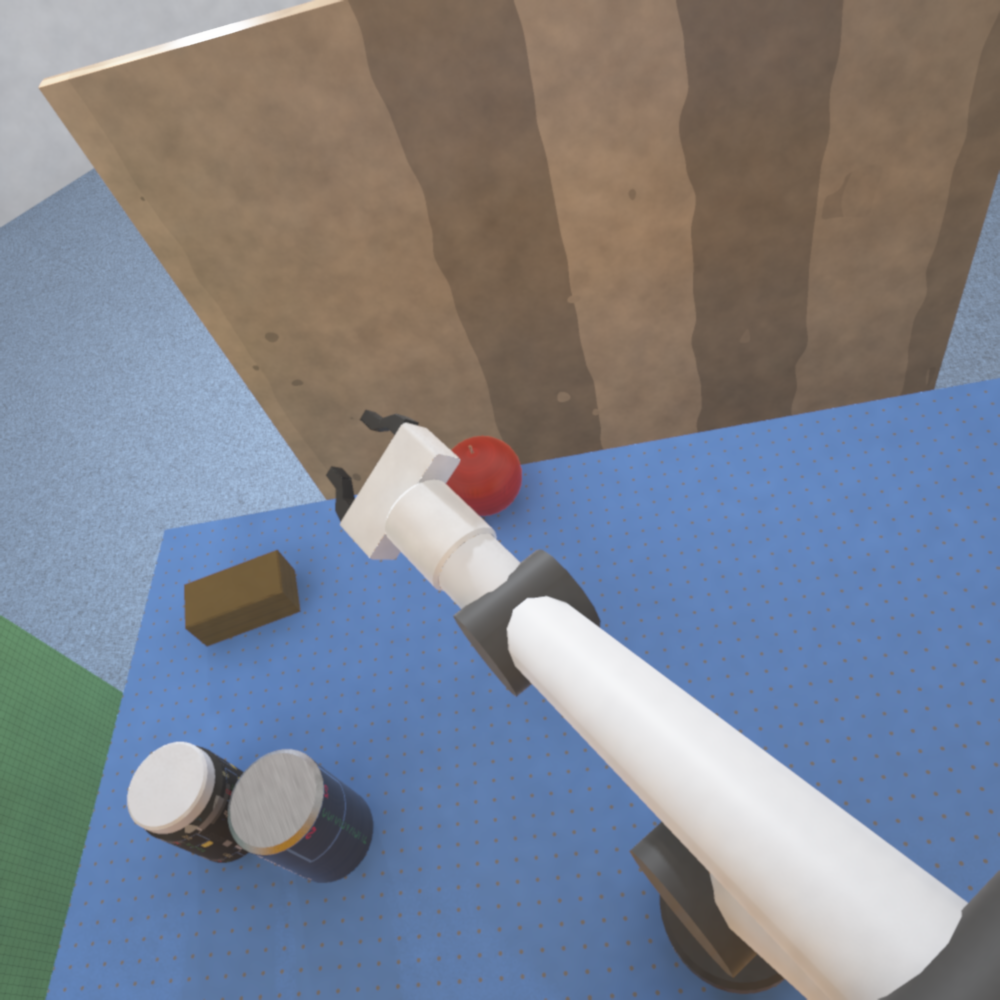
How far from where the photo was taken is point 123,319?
239.7 centimetres

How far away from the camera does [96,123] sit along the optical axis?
2.856 ft

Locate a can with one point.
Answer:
[300,817]

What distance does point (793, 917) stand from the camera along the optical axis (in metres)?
0.288

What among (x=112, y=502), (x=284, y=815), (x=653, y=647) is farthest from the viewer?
(x=112, y=502)

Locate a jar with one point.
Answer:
[186,800]

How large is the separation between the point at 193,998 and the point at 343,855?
160 mm

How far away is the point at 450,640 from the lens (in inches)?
29.00

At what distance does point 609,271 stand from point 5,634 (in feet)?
3.113

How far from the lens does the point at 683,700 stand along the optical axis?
15.97 inches

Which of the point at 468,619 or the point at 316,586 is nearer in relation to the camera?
the point at 468,619

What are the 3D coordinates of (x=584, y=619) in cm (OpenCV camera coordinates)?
(5.6, 7.9, 52.4)

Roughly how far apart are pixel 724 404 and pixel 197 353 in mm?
1547

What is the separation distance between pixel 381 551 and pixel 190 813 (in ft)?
0.791

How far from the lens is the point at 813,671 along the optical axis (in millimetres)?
643

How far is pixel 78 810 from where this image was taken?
3.747 ft

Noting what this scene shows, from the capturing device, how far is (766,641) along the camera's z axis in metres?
0.667

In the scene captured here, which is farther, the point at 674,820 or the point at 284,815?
the point at 284,815

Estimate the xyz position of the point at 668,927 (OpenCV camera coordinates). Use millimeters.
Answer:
(114, 288, 533)
